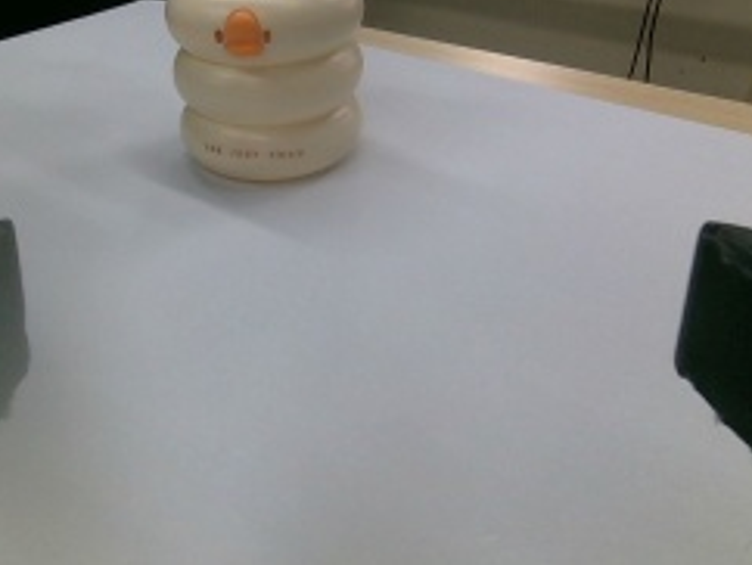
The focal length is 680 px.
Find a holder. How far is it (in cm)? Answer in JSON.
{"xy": [262, 69], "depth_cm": 32.5}
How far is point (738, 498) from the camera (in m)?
0.19
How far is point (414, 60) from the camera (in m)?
0.51
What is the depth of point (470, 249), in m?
0.30
